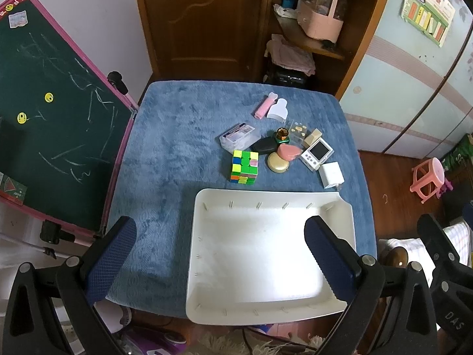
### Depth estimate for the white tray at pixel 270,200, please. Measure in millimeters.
About 374 millimeters.

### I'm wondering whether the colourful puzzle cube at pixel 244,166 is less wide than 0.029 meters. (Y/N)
N

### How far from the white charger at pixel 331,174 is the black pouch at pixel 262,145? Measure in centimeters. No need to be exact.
About 18 centimeters.

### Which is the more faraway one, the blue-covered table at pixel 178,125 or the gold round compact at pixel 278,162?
The blue-covered table is deeper.

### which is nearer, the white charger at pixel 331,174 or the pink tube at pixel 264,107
The white charger.

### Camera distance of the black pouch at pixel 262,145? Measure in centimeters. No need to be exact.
47 centimeters or so.

